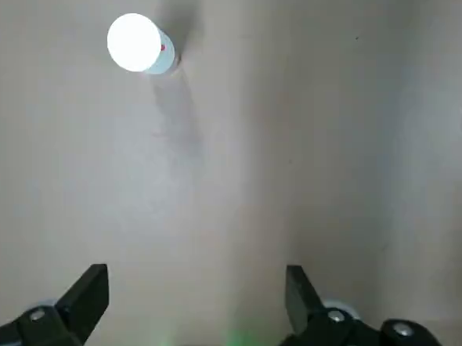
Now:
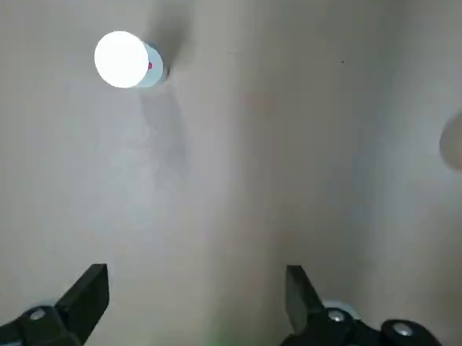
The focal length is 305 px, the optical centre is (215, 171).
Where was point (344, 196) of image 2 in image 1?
[358, 183]
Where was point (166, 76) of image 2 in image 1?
[177, 63]
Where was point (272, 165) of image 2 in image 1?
[284, 152]
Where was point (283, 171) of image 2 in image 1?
[296, 158]
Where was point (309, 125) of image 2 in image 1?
[322, 111]
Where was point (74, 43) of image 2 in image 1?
[85, 32]
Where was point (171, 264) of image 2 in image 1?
[183, 254]
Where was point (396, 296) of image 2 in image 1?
[412, 285]
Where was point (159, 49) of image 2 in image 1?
[170, 36]
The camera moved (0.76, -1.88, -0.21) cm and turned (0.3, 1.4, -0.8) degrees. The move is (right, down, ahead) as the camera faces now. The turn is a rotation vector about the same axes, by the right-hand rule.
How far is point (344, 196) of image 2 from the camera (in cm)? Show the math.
Match in image 1: (358, 183)
Lens distortion: small
Corrected for the turn = (358, 183) rotated by (-0.3, -1.4, 0.8) degrees = (349, 186)
Parallax in y = 186 − 196 = -10 px
Pixels from centre = 186 − 171 = 15 px
Depth = (focal length × move down − pixels from centre × move ahead) ÷ parallax = (305 × (-1.88) − 15 × (-0.21)) ÷ (-10) = (-573.4 − (-3.15)) ÷ (-10) = -570.25 ÷ (-10) = 57.0 cm
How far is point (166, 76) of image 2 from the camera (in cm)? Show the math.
Match in image 1: (177, 63)
Lens distortion: small
Corrected for the turn = (177, 63) rotated by (-0.3, -1.4, 0.8) degrees = (171, 64)
Parallax in y = 64 − 76 = -12 px
Pixels from centre = 64 − 171 = -107 px
Depth = (focal length × move down − pixels from centre × move ahead) ÷ parallax = (305 × (-1.88) − (-107) × (-0.21)) ÷ (-12) = (-573.4 − 22.47) ÷ (-12) = -595.87 ÷ (-12) = 49.7 cm
